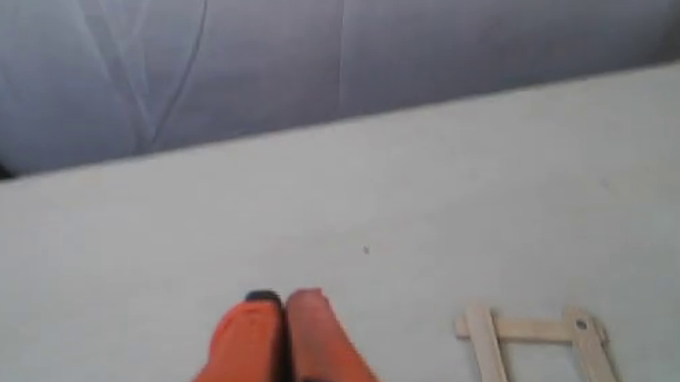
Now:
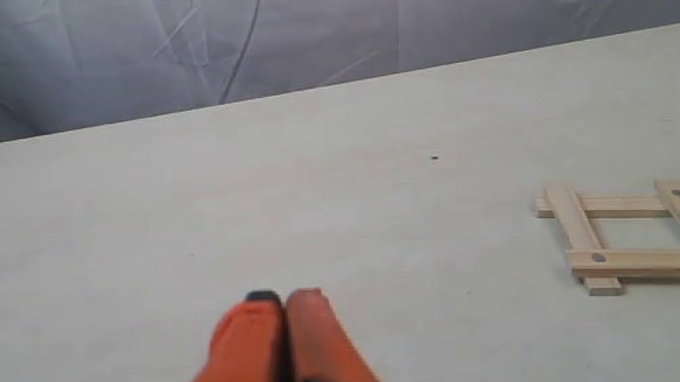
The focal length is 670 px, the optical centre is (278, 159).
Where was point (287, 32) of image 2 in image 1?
[229, 59]
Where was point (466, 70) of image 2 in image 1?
[403, 124]
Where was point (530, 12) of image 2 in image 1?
[469, 47]
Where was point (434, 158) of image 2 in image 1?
[365, 251]
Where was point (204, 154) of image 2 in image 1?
[140, 227]
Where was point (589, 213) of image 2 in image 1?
[501, 340]
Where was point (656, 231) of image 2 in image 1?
[558, 363]
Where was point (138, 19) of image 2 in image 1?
[73, 45]
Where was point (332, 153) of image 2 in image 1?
[268, 235]
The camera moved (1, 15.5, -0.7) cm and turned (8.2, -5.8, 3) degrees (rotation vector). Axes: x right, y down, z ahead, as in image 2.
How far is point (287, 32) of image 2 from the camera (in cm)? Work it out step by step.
In image 1: (229, 59)
Lens distortion: small
Corrected for the turn = (229, 59) rotated by (-8.2, 5.8, -3) degrees = (295, 157)
Disparity in y = 157 − 32 = 125 px
Pixels from centre = 157 − 159 = -2 px
Depth = (focal length × move down − pixels from centre × move ahead) / disparity = (670 × 15.5 − (-2) × (-0.7)) / 125 = (10385 − 1.4) / 125 = 10383.6 / 125 = 83.1 cm
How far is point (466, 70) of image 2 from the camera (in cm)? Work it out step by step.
In image 1: (403, 124)
Lens distortion: small
Corrected for the turn = (403, 124) rotated by (-8.2, 5.8, -3) degrees = (476, 212)
Disparity in y = 212 − 70 = 142 px
Pixels from centre = 212 − 159 = 53 px
Depth = (focal length × move down − pixels from centre × move ahead) / disparity = (670 × 15.5 − 53 × (-0.7)) / 142 = (10385 − (-37.1)) / 142 = 10422.1 / 142 = 73.4 cm
